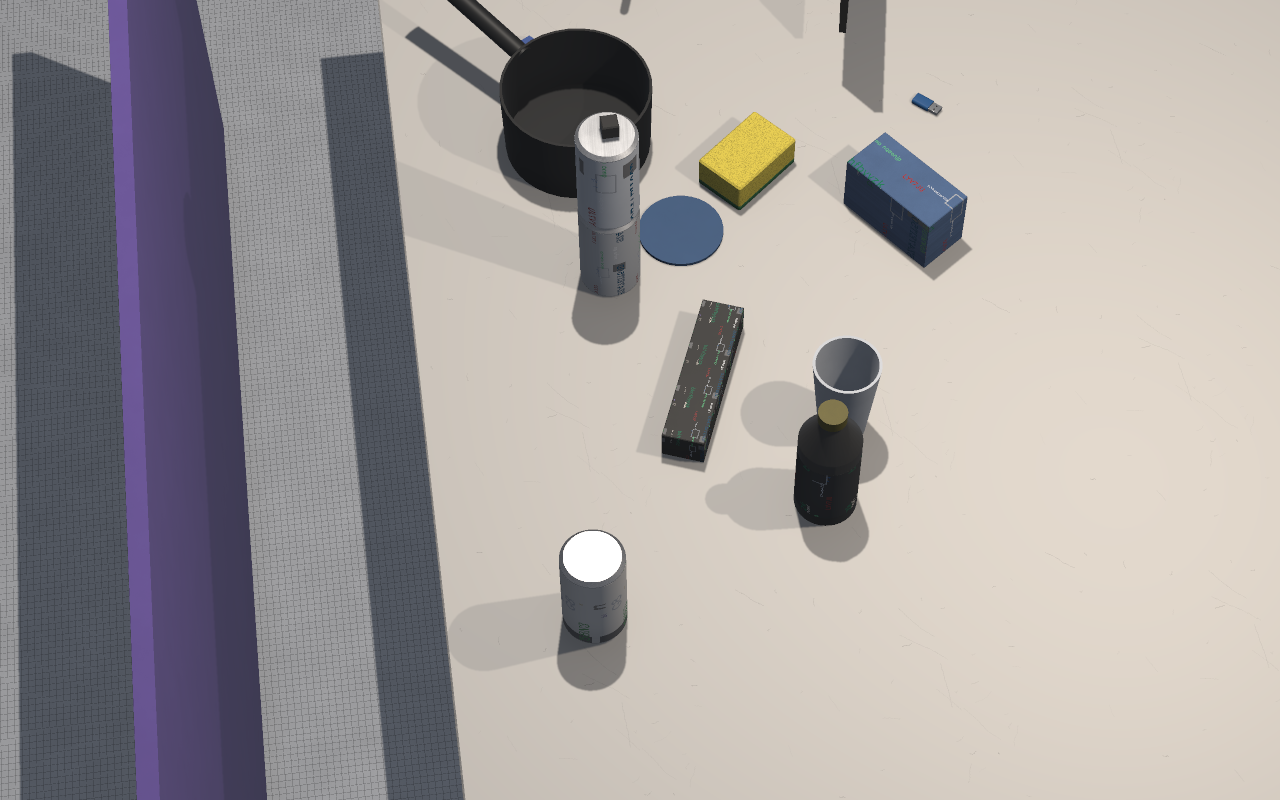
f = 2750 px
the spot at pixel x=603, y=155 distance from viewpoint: 280 cm
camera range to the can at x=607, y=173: 282 cm
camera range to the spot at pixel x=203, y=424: 323 cm
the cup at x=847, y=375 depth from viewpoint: 288 cm
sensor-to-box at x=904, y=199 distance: 298 cm
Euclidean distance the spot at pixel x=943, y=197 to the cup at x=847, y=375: 25 cm
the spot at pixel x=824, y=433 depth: 273 cm
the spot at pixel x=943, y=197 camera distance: 298 cm
